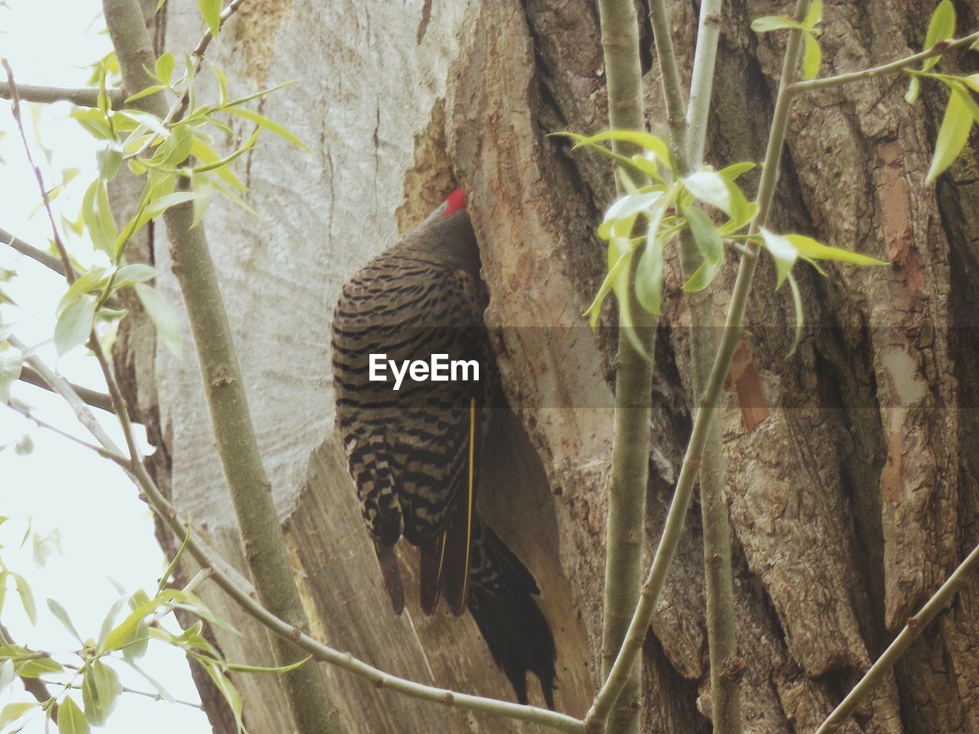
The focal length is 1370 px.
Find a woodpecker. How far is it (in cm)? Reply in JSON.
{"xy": [434, 440], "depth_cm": 68.7}
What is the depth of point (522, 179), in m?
0.649
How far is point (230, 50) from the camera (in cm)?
81.4
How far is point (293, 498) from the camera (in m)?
0.746
